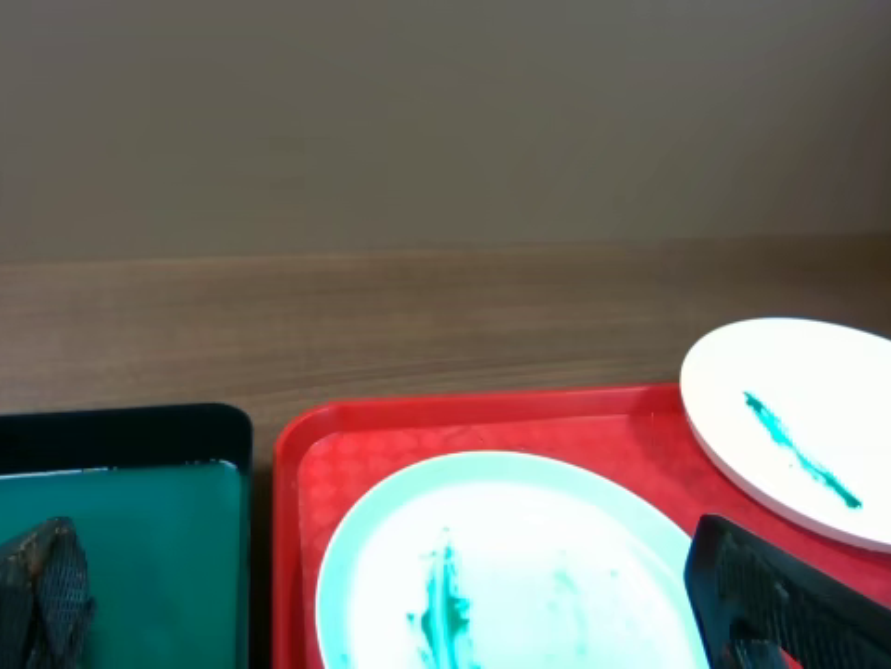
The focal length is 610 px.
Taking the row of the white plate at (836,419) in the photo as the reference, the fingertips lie below it.
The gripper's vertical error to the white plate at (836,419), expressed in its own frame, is 6.0 inches down.
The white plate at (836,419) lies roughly 16.7 inches from the fingertips.
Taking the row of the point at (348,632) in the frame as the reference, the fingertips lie above it.
